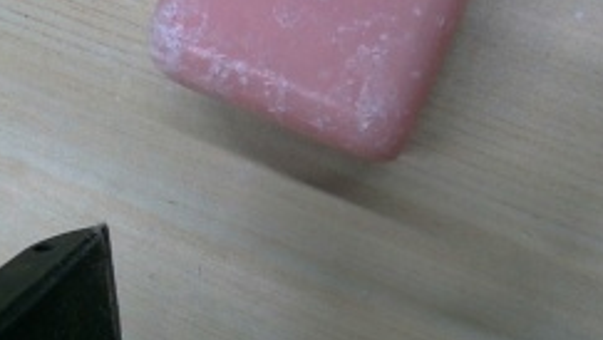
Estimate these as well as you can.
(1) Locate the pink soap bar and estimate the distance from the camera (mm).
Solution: <331, 18>, 94mm
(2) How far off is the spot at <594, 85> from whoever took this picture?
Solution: 117mm.
